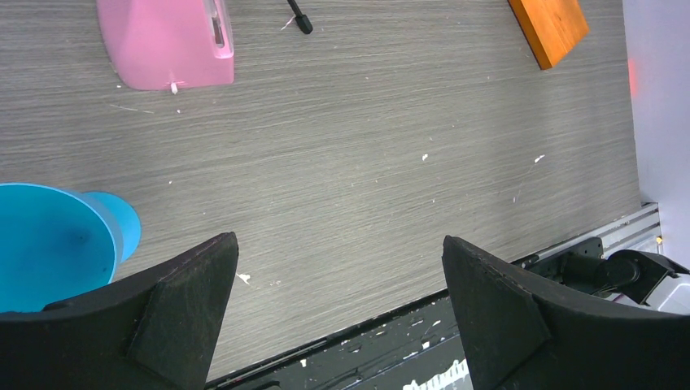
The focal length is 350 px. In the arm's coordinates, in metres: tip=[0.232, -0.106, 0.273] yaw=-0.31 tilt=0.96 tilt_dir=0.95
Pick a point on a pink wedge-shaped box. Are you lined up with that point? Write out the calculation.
Pink wedge-shaped box: at (166, 36)
Spot straight below the gripper: (245, 217)
Gap right in the image ≈ -0.075 m
Gap up in the image ≈ 0.140 m
Image right, in the arm's axes = (cos(yaw), sin(yaw)) = (cos(-0.31), sin(-0.31)) = (0.952, -0.305)
Image up, in the arm's axes = (-sin(yaw), cos(yaw)) = (0.305, 0.952)
Move = gap right × image right + gap up × image up = -0.075 × (0.952, -0.305) + 0.140 × (0.305, 0.952) = (-0.029, 0.156) m
Target = tip + move = (0.232, -0.106) + (-0.029, 0.156) = (0.203, 0.050) m
Distance to move = √((-0.029)² + 0.156²) = 0.159 m
Lined up (within 0.02 m)? 0.159 ≥ 0.02, so no
